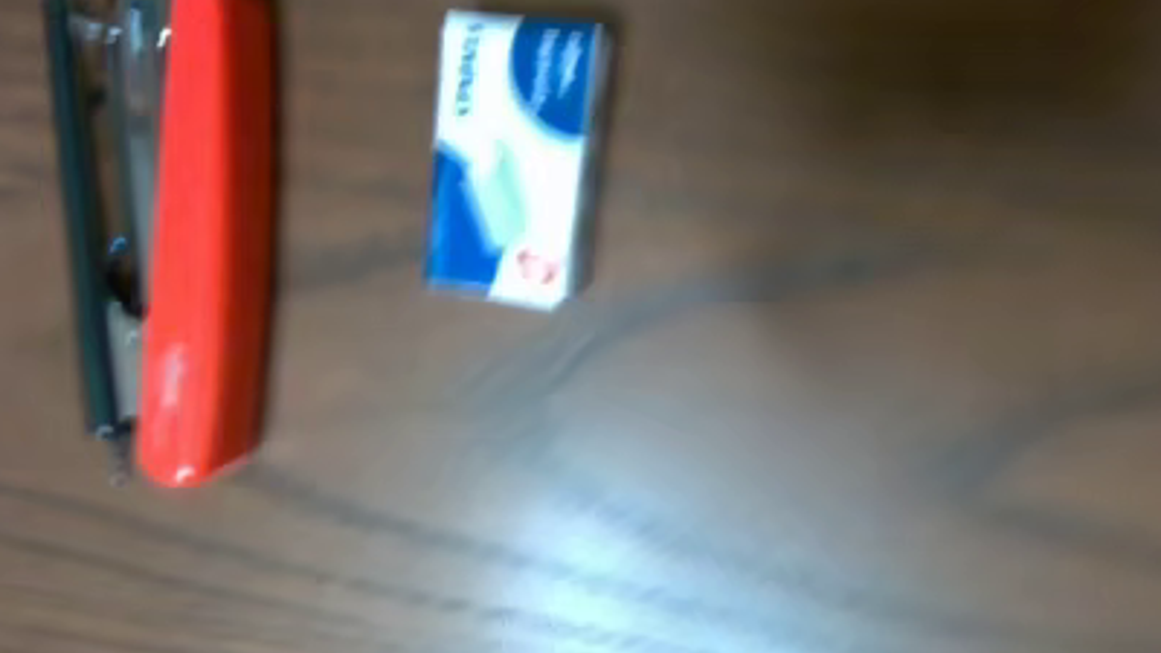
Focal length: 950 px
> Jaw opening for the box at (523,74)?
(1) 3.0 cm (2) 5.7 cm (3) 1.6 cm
1
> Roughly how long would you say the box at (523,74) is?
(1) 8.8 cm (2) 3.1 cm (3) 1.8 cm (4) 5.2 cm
4
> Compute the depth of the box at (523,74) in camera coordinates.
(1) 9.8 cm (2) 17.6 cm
2
